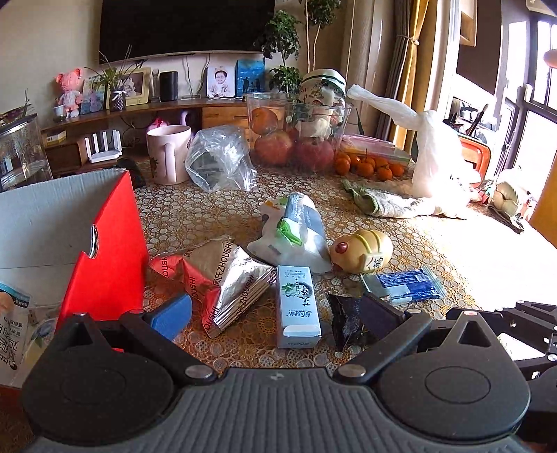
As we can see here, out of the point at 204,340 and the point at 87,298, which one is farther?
the point at 204,340

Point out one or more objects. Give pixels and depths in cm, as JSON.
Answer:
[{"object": "pale blue box", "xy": [298, 307], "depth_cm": 20.0}, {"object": "red box", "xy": [104, 251], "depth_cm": 15.1}]

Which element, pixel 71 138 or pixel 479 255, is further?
pixel 71 138

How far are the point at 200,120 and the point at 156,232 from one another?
136.9 cm

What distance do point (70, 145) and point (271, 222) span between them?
66.38 inches

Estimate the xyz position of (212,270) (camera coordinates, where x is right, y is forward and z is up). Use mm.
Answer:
(-55, 222, -33)

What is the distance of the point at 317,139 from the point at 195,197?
10.23 inches

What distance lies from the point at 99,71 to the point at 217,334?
1.984 meters

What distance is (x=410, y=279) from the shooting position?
25.7cm

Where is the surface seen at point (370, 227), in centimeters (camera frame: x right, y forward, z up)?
(14.1, 37.0, 0.7)

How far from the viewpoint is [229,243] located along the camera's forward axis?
24.2cm

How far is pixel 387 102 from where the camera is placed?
0.414 metres

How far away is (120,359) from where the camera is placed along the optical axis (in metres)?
0.055

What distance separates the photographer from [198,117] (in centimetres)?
146.0

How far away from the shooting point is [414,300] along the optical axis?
249mm

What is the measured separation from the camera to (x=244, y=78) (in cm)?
159.7

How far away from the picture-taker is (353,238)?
0.860 ft

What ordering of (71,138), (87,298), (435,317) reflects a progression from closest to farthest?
1. (87,298)
2. (435,317)
3. (71,138)
